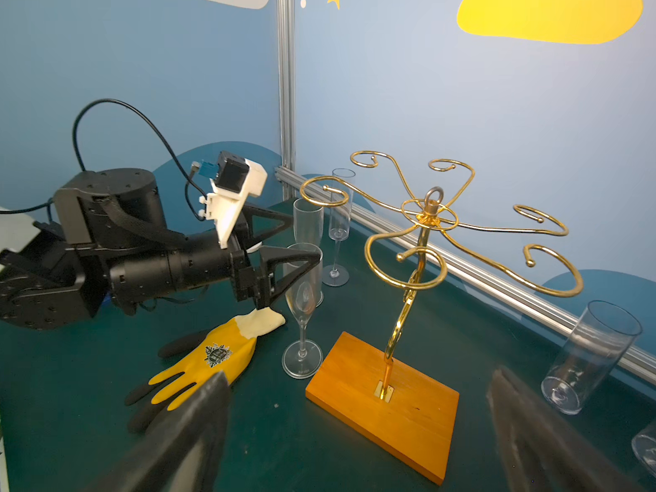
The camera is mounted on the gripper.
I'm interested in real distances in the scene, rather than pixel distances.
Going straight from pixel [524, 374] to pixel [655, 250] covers 28 cm.
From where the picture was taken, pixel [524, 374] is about 50 cm away.
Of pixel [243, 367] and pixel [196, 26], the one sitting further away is pixel [196, 26].
